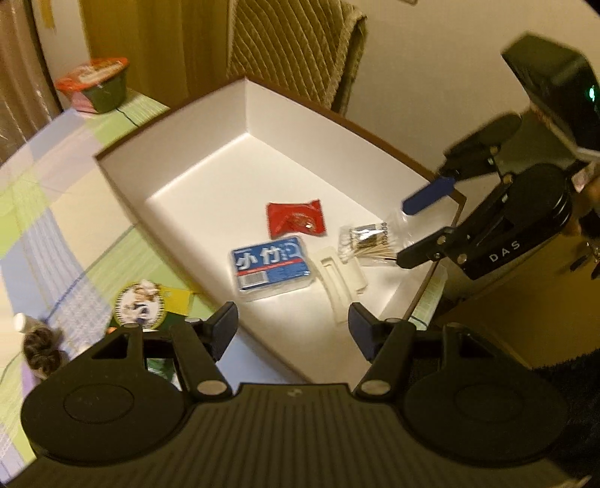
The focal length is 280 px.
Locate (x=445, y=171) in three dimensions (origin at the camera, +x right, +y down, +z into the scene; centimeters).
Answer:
(13.0, -5.9, 21.1)

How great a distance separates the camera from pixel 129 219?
342mm

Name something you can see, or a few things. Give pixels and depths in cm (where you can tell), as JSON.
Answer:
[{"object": "checked tablecloth", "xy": [45, 233]}, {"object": "dark hair scrunchie", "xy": [41, 351]}, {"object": "red-lidded green bowl", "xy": [96, 86], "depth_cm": 38.2}, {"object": "round portrait label", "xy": [141, 306], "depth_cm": 27.9}, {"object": "small white-capped bottle", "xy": [21, 321]}]

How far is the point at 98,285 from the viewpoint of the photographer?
11.40 inches

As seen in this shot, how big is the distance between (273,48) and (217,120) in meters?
0.495

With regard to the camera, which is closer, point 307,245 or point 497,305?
point 307,245

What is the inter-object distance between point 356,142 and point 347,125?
2.4 cm

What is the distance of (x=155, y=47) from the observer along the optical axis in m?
0.601

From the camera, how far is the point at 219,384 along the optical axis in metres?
0.061

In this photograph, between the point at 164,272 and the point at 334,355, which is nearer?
the point at 334,355

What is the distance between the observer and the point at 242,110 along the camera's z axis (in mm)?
401

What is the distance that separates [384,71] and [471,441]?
806 millimetres

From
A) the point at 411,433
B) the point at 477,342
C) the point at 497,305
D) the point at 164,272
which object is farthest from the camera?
the point at 497,305

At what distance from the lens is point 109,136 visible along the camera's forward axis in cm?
42.4

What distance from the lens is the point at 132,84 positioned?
62.3 cm

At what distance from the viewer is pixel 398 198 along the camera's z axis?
330 mm

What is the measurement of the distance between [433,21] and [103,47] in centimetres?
82.2

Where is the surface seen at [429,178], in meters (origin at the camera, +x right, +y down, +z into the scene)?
(0.149, -0.068, 0.279)
